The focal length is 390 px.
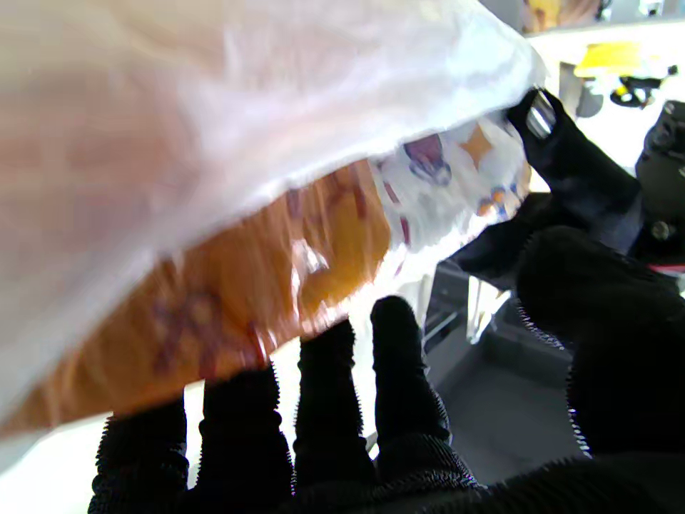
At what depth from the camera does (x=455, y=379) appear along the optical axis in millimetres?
3015

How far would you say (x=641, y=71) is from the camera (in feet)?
4.891

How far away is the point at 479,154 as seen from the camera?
0.131 metres

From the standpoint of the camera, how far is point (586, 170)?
153mm

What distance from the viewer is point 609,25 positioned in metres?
1.226

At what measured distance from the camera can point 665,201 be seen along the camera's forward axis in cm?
20.6

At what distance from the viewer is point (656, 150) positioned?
0.211 meters

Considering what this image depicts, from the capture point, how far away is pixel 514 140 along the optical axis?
14.1 centimetres

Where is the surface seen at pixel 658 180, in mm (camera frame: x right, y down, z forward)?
(173, -42, 209)

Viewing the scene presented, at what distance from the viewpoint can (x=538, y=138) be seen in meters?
0.145

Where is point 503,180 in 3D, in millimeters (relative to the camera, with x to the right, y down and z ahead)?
(56, -26, 134)
